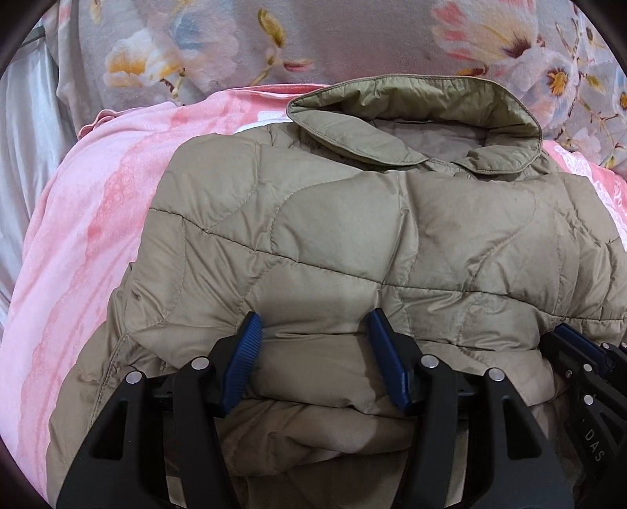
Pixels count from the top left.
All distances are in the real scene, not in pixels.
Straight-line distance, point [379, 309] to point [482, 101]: 240 mm.
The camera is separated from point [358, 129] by 188 mm.
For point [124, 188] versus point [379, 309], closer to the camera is point [379, 309].
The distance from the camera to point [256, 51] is 261 mm.
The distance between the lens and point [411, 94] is 184 mm.
